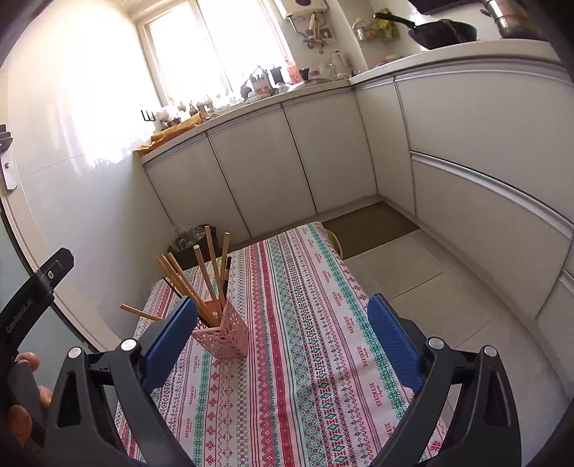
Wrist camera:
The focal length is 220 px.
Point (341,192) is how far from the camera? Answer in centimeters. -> 121.6cm.
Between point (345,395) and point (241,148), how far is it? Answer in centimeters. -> 107.6cm.
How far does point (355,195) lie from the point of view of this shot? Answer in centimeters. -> 123.9cm.
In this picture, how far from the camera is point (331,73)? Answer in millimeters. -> 1202mm.
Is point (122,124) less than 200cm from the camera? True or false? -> True.
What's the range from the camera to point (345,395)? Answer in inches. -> 9.7in.
